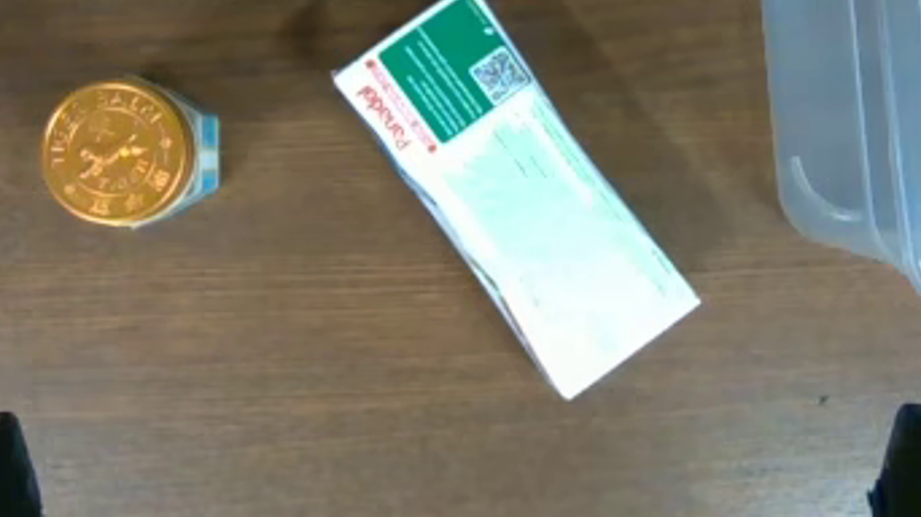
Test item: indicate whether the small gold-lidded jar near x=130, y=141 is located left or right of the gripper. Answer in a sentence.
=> To line up with the small gold-lidded jar near x=130, y=141, the gripper must shift left.
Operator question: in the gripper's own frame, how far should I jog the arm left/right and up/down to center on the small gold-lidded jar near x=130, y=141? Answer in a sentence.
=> The in-plane displacement from the gripper axis to the small gold-lidded jar near x=130, y=141 amounts to 8.9 cm left and 2.9 cm down.
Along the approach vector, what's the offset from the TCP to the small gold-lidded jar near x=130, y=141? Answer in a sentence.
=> Counting only the direction the gripper points, the small gold-lidded jar near x=130, y=141 is ahead of the jaw tips by 13.9 cm.
